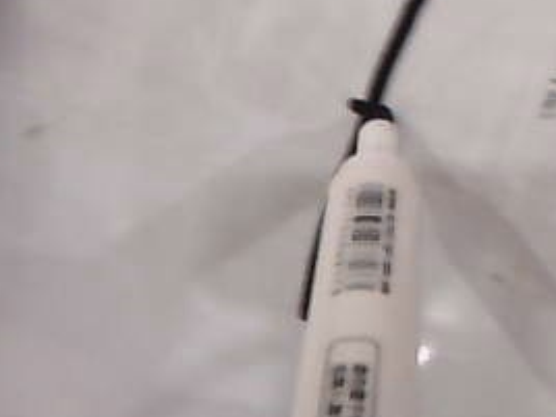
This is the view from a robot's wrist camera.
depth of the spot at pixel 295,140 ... 17.7 cm.
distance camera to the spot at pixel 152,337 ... 20.8 cm.
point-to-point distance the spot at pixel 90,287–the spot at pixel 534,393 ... 9.5 cm.
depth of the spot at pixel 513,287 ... 17.4 cm.
